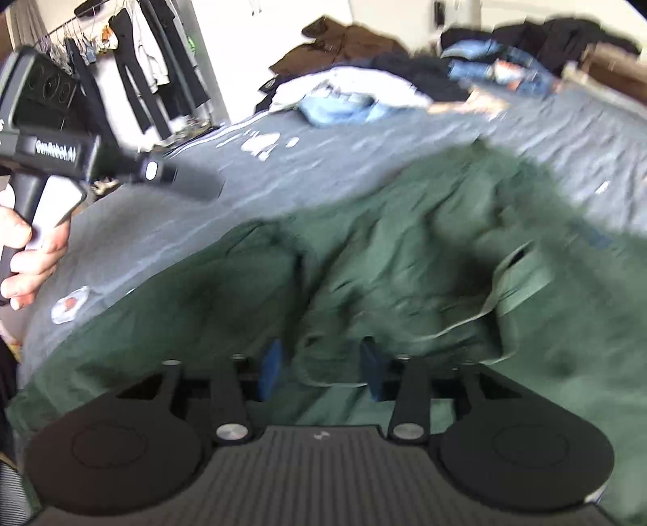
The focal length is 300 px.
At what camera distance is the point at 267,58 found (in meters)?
1.596

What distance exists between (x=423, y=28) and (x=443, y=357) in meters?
2.071

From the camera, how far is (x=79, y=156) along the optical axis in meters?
0.105

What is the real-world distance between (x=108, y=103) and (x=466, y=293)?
2289 mm

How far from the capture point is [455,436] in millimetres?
53

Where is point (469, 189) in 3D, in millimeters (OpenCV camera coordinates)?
(133, -74, 238)

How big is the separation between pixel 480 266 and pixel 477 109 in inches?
17.33

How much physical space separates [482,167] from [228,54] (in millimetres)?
1882

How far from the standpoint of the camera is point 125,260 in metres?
0.321

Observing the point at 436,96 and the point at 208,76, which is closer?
the point at 436,96

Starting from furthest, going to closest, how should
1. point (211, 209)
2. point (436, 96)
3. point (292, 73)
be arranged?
1. point (292, 73)
2. point (436, 96)
3. point (211, 209)

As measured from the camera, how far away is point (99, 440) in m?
0.042

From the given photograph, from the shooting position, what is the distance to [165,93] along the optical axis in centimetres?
148.3

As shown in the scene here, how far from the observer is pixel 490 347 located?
0.162 m

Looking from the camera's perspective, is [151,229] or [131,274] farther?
[151,229]

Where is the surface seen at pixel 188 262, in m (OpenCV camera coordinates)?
(-0.127, -0.010, 0.270)

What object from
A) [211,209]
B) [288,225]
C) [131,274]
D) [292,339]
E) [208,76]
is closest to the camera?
[292,339]

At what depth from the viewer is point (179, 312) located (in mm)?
230

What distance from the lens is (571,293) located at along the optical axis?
16.7cm

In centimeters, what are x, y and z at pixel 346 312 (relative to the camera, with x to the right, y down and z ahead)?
(1.8, 2.7, 20.1)

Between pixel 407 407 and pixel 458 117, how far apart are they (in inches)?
20.15

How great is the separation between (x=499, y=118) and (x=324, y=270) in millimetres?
453

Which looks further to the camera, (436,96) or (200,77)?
(200,77)
